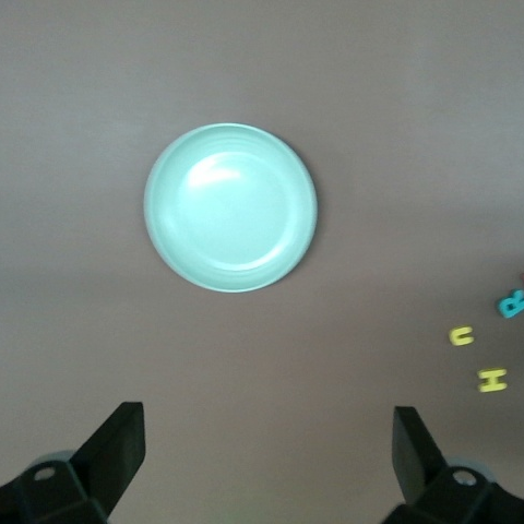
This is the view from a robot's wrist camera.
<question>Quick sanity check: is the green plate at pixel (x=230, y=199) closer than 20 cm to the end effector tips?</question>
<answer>no</answer>
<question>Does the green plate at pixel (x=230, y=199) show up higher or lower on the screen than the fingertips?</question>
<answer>higher</answer>
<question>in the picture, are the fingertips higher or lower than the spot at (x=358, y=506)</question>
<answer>higher</answer>
